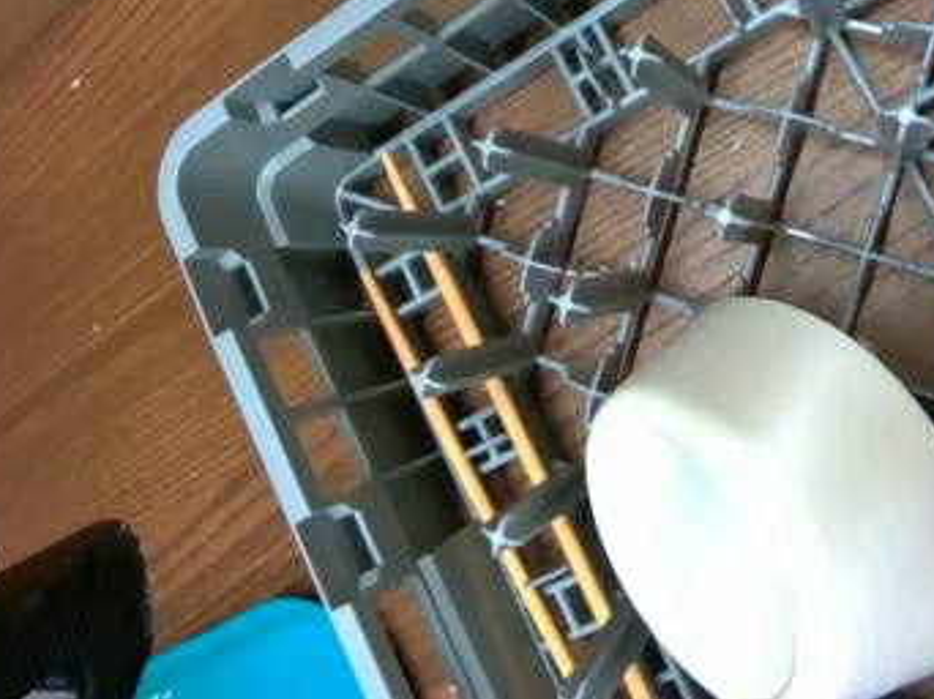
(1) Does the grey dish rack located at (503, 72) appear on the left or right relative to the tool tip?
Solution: left
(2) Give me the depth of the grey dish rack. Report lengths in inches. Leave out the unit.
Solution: 13.6
